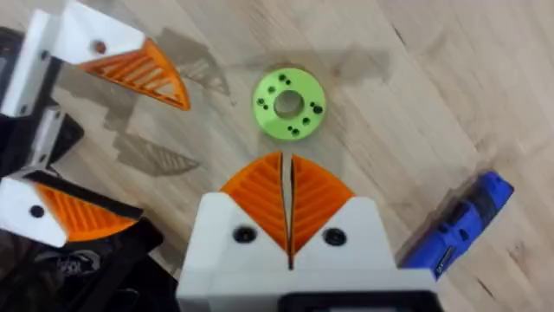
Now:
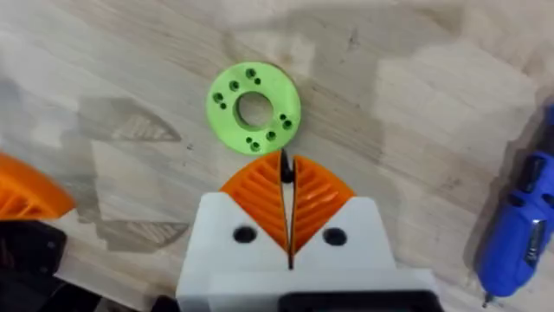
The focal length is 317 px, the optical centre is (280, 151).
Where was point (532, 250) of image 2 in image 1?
[441, 265]
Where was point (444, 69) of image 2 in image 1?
[432, 124]
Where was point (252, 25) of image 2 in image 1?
[325, 37]
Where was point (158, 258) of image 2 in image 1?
[159, 184]
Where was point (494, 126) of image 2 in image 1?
[446, 175]
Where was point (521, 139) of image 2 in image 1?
[458, 190]
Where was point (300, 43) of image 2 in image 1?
[351, 65]
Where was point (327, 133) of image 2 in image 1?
[339, 136]
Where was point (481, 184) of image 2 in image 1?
[422, 212]
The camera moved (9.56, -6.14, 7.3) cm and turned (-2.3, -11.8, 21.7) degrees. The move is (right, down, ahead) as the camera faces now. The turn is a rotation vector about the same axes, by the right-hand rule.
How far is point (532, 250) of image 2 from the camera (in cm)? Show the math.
Match in image 1: (441, 265)
Lens distortion: small
With the camera's turn undone = (441, 265) rotated by (2.3, 11.8, -21.7) degrees = (566, 177)
Shift in y = 177 - 250 = -73 px
Pixels from centre = 177 - 151 = 26 px
Depth = (focal length * move down - pixels from centre * move ahead) / shift = (317 * (-6.14) - 26 * 7.3) / (-73) = (-1946.38 - 189.8) / (-73) = -2136.18 / (-73) = 29.3 cm
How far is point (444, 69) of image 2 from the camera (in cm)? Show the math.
Match in image 1: (432, 124)
Lens distortion: small
With the camera's turn undone = (432, 124) rotated by (2.3, 11.8, -21.7) degrees = (495, 32)
Shift in x = 495 - 444 = 51 px
Pixels from centre = 495 - 280 = 215 px
Depth = (focal length * move right - pixels from centre * move ahead) / shift = (317 * 9.56 - 215 * 7.3) / 51 = (3030.52 - 1569.5) / 51 = 1461.02 / 51 = 28.6 cm
